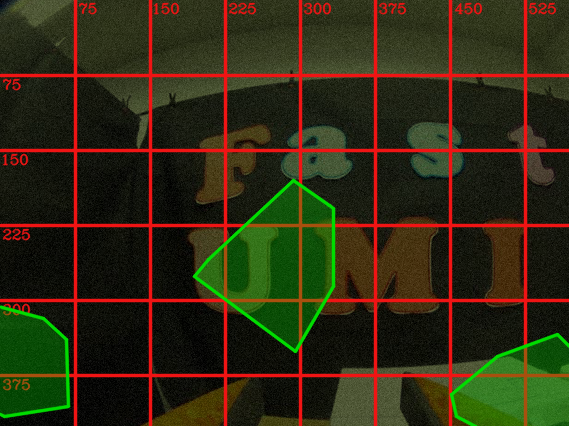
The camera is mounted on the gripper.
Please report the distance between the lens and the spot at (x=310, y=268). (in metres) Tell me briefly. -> About 0.833 metres from the camera.
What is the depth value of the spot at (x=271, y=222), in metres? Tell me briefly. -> Around 0.915 metres.
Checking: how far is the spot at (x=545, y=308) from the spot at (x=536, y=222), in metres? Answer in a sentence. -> The distance is about 0.318 metres.
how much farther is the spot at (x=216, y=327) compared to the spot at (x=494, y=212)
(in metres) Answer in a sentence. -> That's about 0.148 metres.
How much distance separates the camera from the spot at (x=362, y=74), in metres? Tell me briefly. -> Close to 1.110 metres.
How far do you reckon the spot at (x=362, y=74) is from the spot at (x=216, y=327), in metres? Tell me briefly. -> Just about 1.252 metres.
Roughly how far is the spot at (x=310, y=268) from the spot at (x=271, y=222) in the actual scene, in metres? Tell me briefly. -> 0.206 metres
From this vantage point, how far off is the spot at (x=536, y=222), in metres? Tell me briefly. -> Looks like 0.694 metres.
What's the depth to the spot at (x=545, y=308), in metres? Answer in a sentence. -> I'd estimate 0.598 metres.
